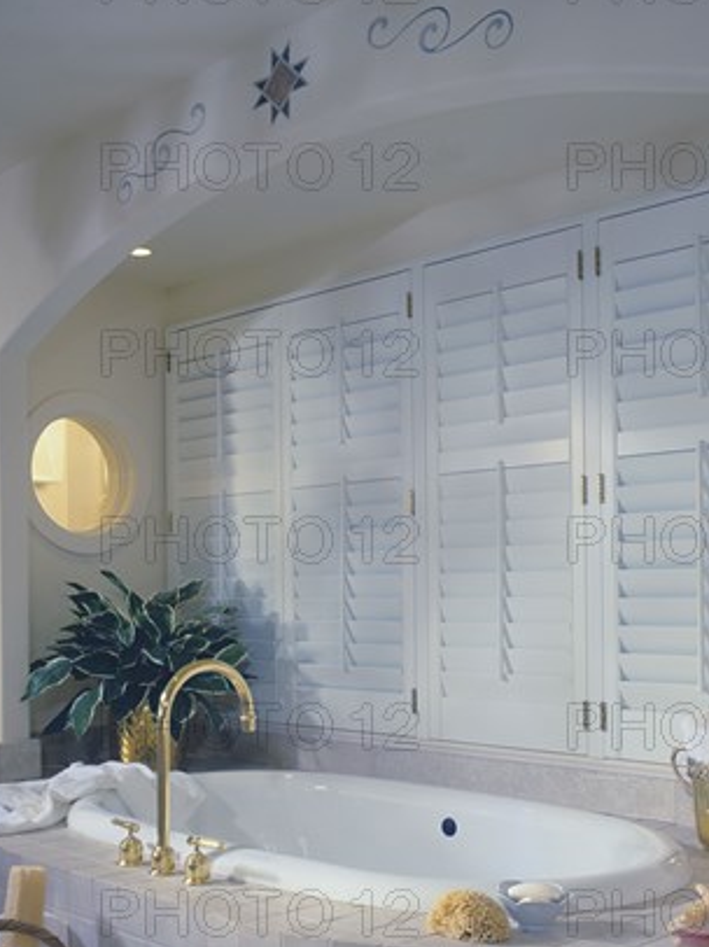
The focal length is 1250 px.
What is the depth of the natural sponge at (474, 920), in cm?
217.8
